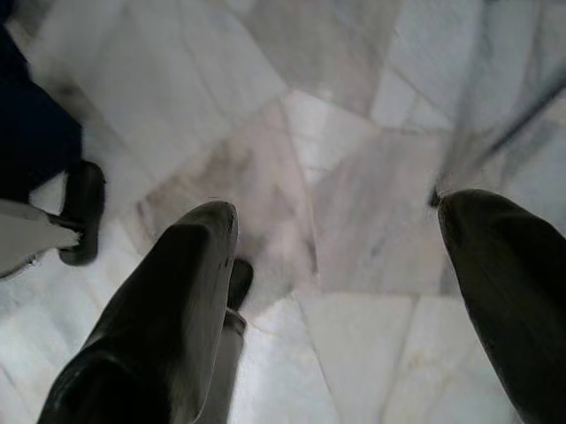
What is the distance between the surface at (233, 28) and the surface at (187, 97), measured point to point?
14.6 cm
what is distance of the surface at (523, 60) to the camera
63.4 cm
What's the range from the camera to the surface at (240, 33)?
62.4 cm
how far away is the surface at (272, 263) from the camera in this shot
65.3 cm
